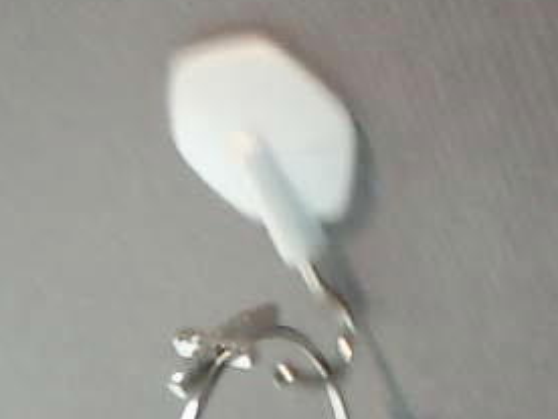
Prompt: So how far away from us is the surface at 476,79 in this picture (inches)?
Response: 4.4 inches

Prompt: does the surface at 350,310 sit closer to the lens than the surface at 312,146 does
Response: no

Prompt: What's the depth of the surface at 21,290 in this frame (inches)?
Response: 7.9 inches

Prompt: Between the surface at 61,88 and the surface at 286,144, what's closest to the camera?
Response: the surface at 286,144

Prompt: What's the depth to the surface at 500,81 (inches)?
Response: 4.3 inches

